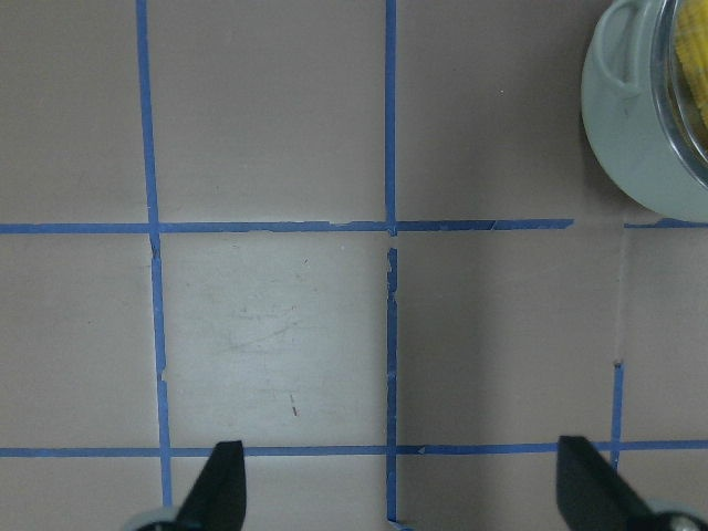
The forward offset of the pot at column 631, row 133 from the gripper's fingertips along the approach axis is 29.2 centimeters.
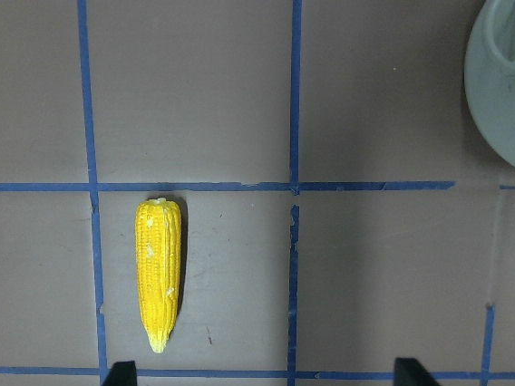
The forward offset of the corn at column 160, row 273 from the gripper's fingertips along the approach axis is 31.4 centimeters.
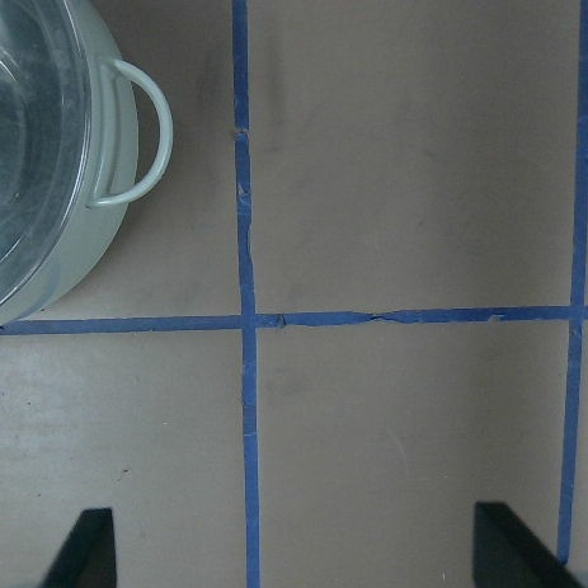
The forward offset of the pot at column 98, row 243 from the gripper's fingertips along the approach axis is 17.7 centimeters.
